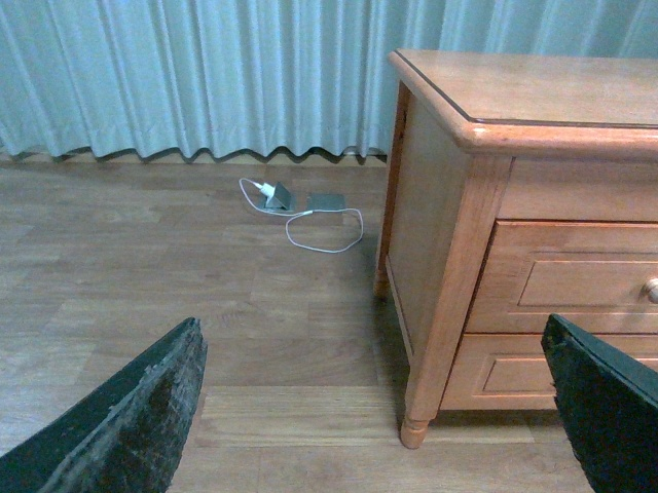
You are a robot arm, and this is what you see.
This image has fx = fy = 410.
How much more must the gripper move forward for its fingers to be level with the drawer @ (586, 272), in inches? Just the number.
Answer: 11.1
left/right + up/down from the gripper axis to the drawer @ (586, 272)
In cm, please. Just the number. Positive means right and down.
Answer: [26.2, 16.2]
